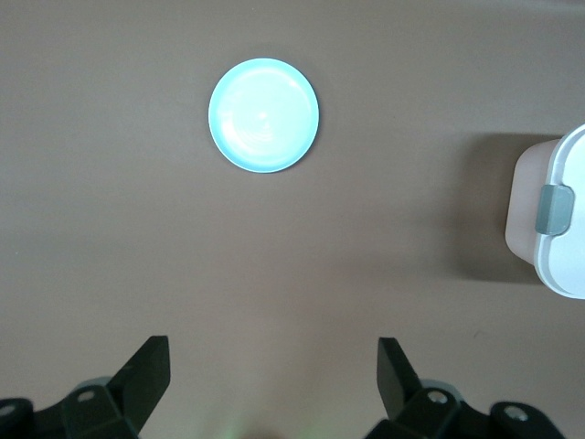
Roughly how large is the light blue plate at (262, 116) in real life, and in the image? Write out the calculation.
True size ≈ 18.6 cm
Opposite edges: (263, 58), (263, 172)
Size in the image = 172 - 58 = 114 px
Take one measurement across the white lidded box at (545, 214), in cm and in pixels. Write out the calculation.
True size ≈ 20.9 cm
Opposite edges: (545, 142), (545, 283)
Size in the image = 283 - 142 = 141 px
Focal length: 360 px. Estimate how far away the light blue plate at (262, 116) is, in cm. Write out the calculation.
Depth = focal length × true size / size in the image = 360 × 18.6 / 114 = 58.7 cm
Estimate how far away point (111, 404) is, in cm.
10.1
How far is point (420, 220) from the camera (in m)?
0.62
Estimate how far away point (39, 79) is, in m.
0.62
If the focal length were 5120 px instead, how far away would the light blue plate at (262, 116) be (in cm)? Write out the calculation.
Depth = focal length × true size / size in the image = 5120 × 18.6 / 114 = 835.4 cm
